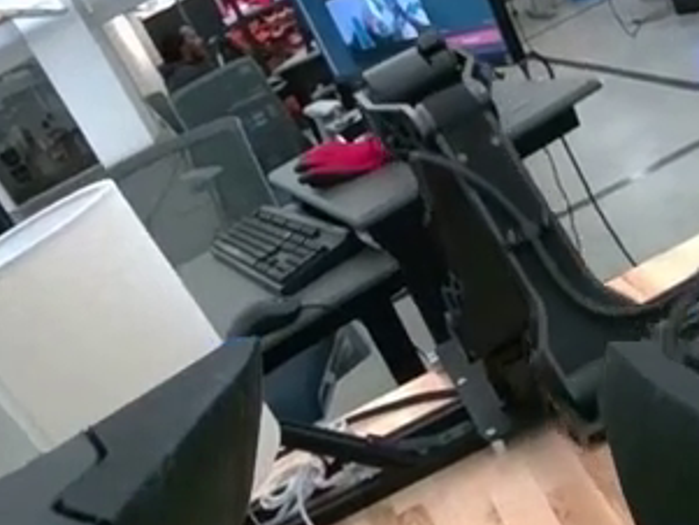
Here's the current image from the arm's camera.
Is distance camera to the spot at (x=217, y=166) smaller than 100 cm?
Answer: No.
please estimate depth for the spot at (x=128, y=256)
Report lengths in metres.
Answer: 0.536 m.
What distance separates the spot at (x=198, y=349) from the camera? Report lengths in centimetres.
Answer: 57.4 cm.
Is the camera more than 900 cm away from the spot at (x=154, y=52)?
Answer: No.
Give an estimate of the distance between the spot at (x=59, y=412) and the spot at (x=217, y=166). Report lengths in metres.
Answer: 1.557 m.
